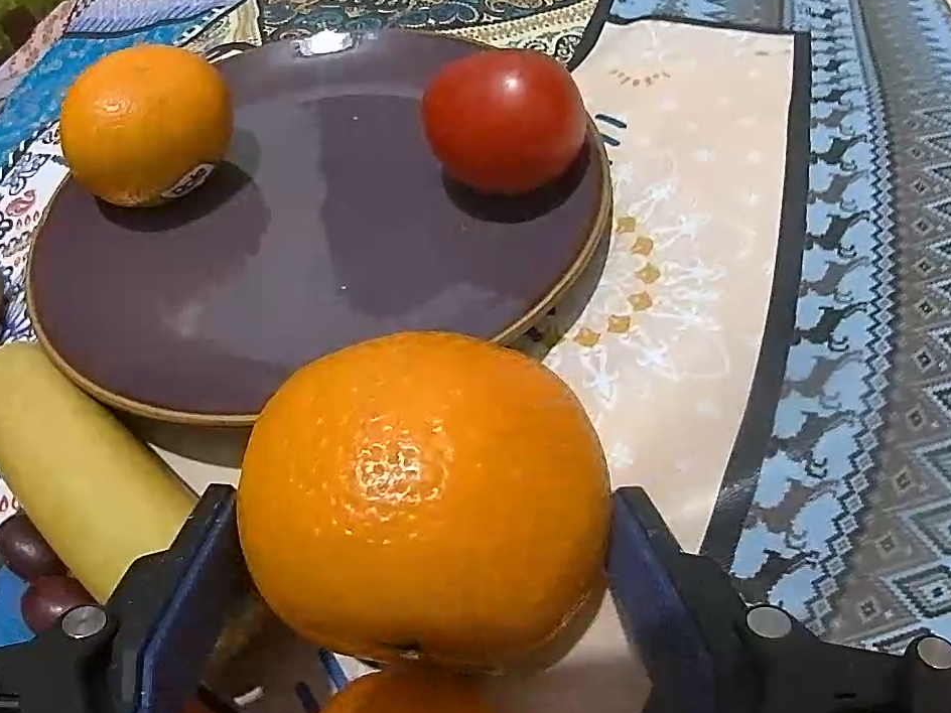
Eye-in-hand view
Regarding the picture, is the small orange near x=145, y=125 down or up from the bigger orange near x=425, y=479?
up

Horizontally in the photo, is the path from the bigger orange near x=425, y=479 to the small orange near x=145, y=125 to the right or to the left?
left

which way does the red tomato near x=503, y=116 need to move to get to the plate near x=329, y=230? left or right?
left

